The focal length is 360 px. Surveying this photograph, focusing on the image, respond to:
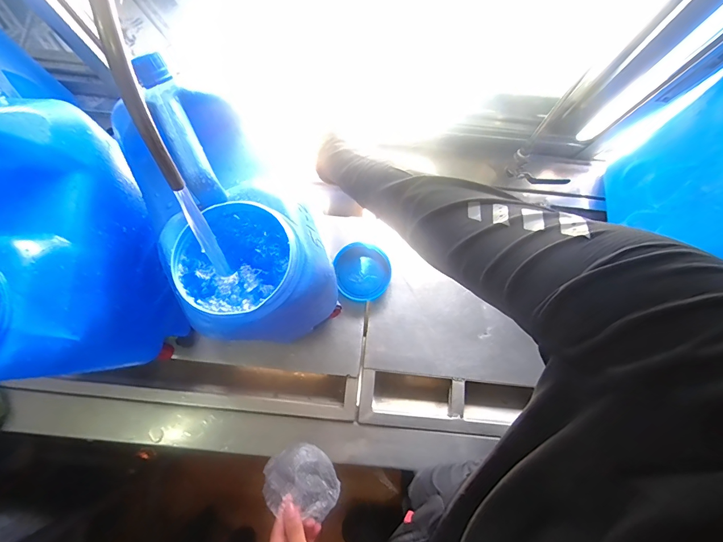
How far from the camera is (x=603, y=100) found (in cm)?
78.2

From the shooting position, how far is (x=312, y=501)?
510mm

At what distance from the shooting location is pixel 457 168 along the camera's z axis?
0.87 meters

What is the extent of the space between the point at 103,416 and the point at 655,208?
1125 mm

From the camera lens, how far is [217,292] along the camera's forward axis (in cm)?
34.6

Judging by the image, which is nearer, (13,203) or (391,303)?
(13,203)

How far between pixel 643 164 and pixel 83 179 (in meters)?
0.94

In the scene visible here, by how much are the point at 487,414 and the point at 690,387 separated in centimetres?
67.7

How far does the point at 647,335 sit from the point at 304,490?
0.50m

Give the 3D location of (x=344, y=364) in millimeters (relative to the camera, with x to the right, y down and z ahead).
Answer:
(-35, 191, 736)

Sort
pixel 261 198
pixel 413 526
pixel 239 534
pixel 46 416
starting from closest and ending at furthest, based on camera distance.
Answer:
pixel 261 198 → pixel 413 526 → pixel 46 416 → pixel 239 534

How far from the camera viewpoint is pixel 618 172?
2.607 ft

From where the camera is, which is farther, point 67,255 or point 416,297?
point 416,297

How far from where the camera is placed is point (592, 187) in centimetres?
85.1

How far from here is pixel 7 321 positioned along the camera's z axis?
0.35m

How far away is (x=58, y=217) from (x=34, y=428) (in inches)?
21.77

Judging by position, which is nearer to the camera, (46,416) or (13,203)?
(13,203)

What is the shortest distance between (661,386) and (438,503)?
0.48 metres

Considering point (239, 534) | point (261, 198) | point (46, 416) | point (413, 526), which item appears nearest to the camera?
point (261, 198)

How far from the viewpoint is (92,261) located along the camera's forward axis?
1.421 ft

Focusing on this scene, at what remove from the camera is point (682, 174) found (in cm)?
60.8

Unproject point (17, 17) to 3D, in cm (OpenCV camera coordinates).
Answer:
(-85.1, -62.9, 89.3)

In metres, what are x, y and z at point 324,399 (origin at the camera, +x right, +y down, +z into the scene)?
(-0.077, 0.266, 0.749)
